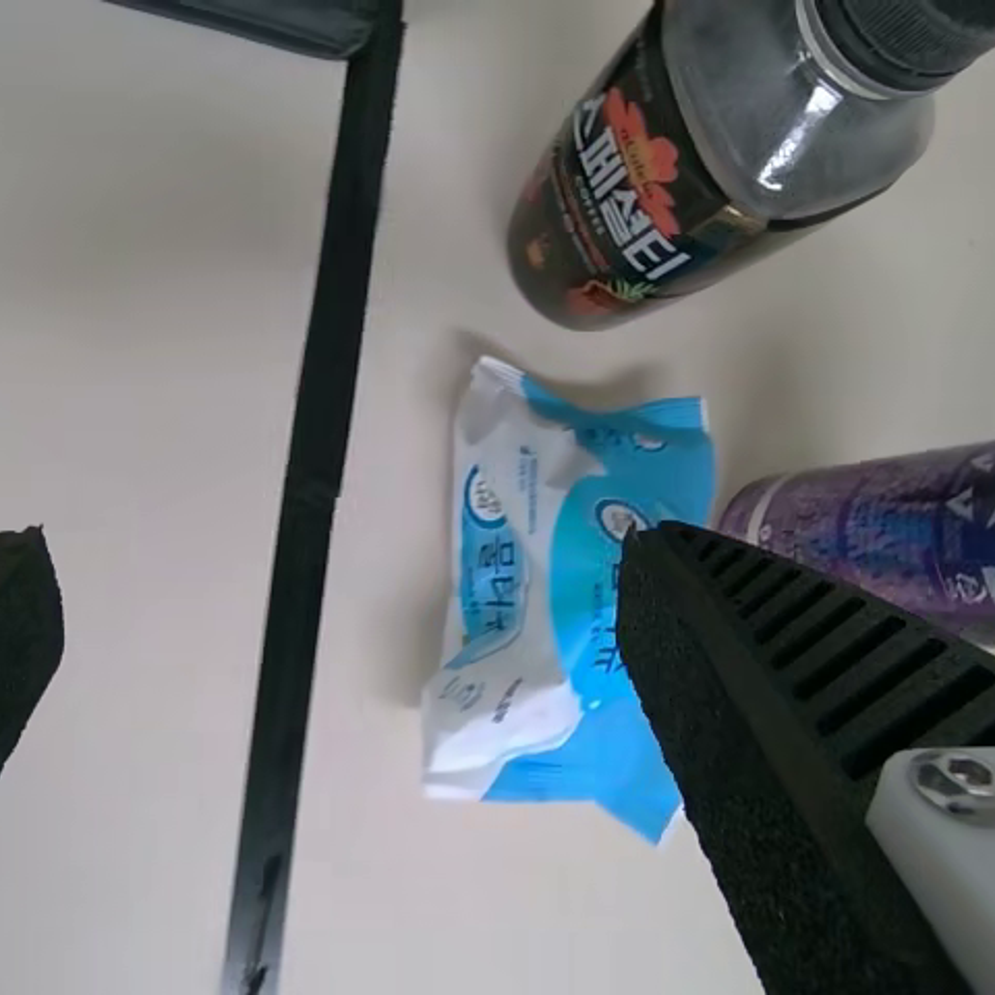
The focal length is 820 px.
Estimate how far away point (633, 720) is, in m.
0.245
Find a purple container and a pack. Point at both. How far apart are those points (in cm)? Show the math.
Purple container: pixel (915, 529), depth ≈ 22.2 cm
Pack: pixel (573, 602), depth ≈ 23.0 cm
Difference in the image plane ≈ 9.5 cm
Depth difference = 23.0 − 22.2 = 0.8 cm
Total distance = √(difference in the image plane² + depth difference²) = √(9.5² + 0.8²) = 9.5 cm
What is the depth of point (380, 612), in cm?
28.0
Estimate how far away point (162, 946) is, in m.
0.256
